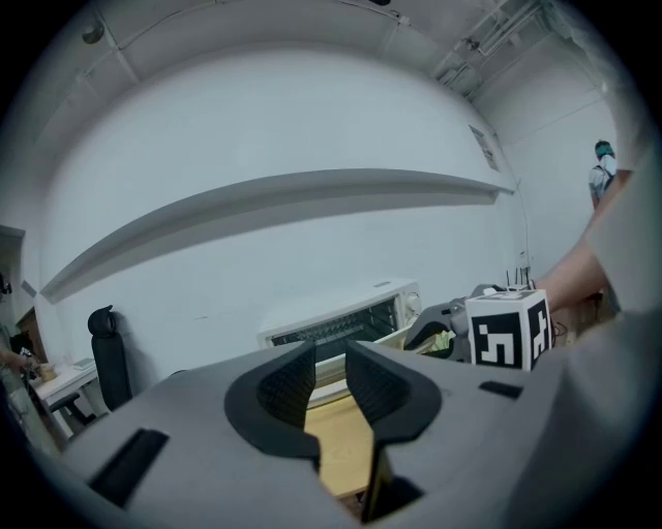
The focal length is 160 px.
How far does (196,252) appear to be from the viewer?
610 millimetres

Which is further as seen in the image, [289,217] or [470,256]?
[470,256]

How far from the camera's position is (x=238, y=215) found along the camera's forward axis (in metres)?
0.668

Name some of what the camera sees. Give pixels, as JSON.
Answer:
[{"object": "oven", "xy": [341, 321]}]

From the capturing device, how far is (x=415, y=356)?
6.8 cm

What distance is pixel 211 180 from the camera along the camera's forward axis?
499 mm

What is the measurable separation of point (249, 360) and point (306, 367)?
0.131ft

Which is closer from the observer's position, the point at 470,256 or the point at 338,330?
the point at 338,330

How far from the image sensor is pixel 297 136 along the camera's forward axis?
1.925 ft

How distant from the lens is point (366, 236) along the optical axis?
2.667 ft

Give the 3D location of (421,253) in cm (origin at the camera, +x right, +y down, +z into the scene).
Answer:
(56.8, -6.4, 89.5)

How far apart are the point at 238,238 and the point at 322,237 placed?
1.318 ft

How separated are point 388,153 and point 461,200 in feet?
2.881

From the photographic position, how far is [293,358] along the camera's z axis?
0.084 meters

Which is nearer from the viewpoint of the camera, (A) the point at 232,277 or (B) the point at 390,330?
(B) the point at 390,330

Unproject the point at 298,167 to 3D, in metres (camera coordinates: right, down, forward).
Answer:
(-0.134, -0.399, 0.580)

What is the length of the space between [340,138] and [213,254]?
0.821 metres

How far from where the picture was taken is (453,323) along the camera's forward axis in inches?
5.58
